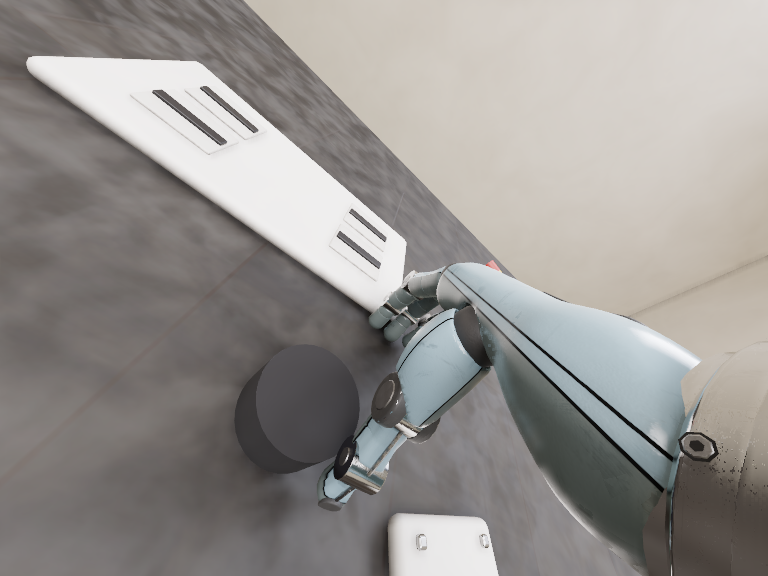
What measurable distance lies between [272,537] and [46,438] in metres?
0.10

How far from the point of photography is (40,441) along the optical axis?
0.317 ft

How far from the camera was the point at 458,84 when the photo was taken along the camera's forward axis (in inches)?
65.57

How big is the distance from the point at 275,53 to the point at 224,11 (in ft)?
0.27

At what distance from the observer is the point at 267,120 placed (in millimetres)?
335

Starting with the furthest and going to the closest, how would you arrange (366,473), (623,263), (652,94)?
1. (623,263)
2. (652,94)
3. (366,473)

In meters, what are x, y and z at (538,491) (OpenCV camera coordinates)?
(0.158, 0.208, 0.281)

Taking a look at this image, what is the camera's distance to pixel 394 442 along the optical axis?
0.12 meters

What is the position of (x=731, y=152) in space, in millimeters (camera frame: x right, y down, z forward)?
(2079, -811, 1643)

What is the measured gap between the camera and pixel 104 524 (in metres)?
0.10

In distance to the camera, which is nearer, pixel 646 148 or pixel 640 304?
pixel 646 148

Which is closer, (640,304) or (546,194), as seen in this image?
(546,194)

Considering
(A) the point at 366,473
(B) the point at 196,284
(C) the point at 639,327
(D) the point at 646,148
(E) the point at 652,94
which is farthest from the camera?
(D) the point at 646,148

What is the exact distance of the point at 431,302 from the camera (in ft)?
0.74

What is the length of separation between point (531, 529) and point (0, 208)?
40.9cm

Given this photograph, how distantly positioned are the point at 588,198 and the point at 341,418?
7.829 ft

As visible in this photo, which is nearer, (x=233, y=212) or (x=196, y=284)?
(x=196, y=284)

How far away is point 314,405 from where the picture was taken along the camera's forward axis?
0.14 metres

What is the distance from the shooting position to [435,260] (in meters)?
0.45

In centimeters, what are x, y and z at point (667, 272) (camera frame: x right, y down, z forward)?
(219.4, -12.0, 212.5)

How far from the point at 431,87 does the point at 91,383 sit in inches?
81.71

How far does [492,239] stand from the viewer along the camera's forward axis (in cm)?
219.9

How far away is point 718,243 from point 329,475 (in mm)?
3034
